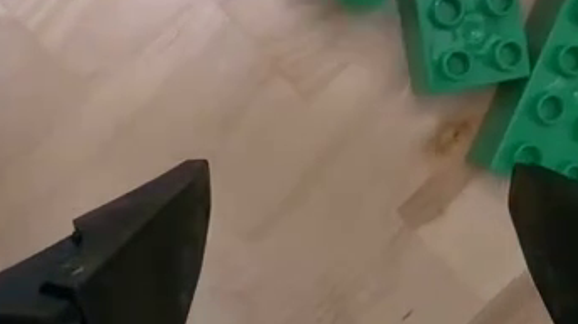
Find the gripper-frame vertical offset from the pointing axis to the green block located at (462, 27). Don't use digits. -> Twenty millimetres up
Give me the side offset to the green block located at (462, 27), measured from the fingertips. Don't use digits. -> Thirty-seven millimetres to the right
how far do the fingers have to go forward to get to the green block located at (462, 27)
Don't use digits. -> Sixty-three millimetres
